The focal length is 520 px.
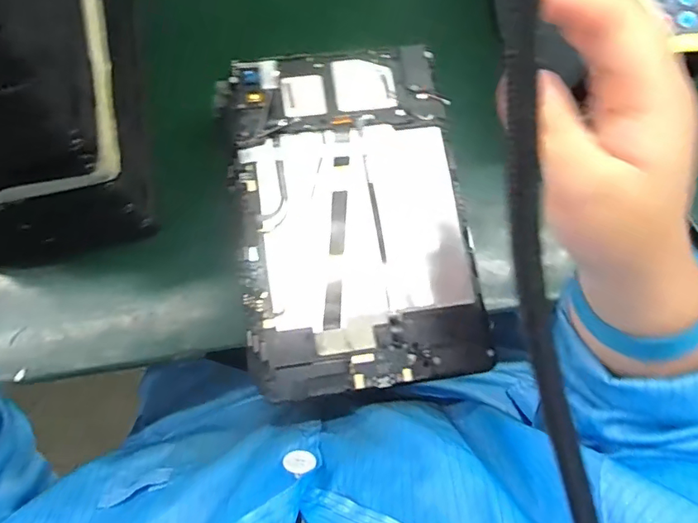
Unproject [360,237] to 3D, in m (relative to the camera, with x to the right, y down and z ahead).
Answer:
(0.008, -0.016, 0.348)

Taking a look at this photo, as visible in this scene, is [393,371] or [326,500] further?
[393,371]

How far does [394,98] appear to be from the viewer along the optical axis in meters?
0.37

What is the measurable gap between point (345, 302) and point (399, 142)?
12.0 centimetres

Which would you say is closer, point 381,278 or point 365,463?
point 365,463

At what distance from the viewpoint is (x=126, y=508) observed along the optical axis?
28.2 centimetres

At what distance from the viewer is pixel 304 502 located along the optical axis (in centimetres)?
27.9

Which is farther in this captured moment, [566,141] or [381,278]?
[381,278]

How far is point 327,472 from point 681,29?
1.189ft

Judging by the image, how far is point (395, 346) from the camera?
1.079ft

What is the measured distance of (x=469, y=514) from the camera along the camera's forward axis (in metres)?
0.25

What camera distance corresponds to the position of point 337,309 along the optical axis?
0.33m

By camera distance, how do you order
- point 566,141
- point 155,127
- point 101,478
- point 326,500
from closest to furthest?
point 566,141 → point 326,500 → point 101,478 → point 155,127

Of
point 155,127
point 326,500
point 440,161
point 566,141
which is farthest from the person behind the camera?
point 155,127

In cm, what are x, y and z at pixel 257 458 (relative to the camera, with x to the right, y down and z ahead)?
(-5.6, 12.1, 31.7)

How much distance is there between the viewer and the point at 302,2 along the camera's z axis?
1.726 ft

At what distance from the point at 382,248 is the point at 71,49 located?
230 mm

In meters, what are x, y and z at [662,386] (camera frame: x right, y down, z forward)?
(0.153, 0.061, 0.252)

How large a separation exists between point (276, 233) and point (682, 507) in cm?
25.6

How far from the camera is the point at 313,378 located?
32.2 cm

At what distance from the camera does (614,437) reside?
0.929 feet

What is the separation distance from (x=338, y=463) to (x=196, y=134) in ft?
1.01

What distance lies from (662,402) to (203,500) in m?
0.24
